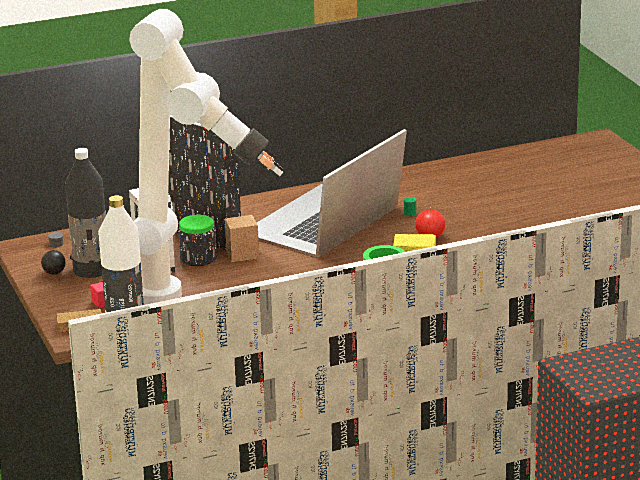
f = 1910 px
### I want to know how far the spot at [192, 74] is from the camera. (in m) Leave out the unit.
4.14

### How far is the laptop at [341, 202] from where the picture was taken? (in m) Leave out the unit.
4.60

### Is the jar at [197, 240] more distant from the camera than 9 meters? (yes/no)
No.

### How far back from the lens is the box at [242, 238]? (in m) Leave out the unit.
4.58

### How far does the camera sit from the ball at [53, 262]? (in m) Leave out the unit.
4.53

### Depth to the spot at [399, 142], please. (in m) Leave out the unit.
4.74

